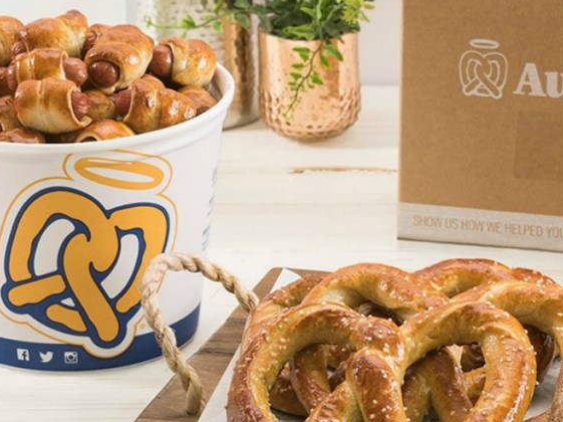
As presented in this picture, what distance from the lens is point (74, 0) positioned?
205 centimetres

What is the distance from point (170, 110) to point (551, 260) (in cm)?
49

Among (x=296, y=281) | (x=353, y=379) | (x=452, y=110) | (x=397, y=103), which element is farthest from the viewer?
(x=397, y=103)

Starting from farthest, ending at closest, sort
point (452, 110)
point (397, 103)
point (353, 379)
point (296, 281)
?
point (397, 103) → point (452, 110) → point (296, 281) → point (353, 379)

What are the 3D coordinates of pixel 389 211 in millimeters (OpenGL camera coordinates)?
(120, -1, -1624)

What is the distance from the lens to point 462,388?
3.39 feet

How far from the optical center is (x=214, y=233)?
1573 millimetres

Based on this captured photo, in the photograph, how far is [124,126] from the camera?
46.3 inches

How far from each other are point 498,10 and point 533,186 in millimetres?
185

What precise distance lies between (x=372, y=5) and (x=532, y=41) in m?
0.41

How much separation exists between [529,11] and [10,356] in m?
0.59

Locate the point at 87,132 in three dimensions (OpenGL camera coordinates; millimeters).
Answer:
(-154, 62, -1167)

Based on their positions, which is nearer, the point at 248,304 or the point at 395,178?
the point at 248,304

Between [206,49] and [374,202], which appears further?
[374,202]

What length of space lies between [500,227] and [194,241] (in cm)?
40

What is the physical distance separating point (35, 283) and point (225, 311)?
238 millimetres

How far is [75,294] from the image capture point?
3.93ft

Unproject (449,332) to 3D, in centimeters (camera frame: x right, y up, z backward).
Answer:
(12, -9, -105)

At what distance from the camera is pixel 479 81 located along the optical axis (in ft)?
4.76

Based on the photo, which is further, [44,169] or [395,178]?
[395,178]

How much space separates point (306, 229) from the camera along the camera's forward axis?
5.18 feet

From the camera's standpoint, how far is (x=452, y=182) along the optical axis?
1.50m

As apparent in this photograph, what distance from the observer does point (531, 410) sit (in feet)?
3.64
